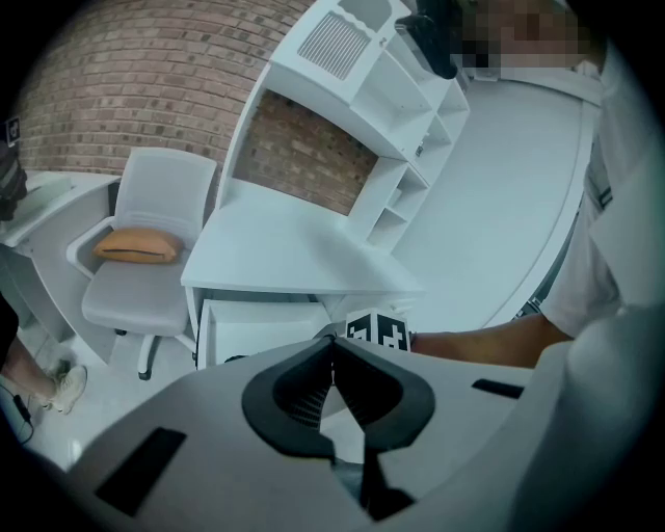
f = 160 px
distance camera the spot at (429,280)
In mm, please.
1072 millimetres
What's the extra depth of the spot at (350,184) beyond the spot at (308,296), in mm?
349 millimetres
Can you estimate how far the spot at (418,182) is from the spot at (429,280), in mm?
700 millimetres
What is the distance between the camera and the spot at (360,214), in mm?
889 millimetres
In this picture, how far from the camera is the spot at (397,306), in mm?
691 millimetres
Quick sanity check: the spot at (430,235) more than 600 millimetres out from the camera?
Yes
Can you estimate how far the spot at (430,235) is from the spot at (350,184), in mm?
723 millimetres
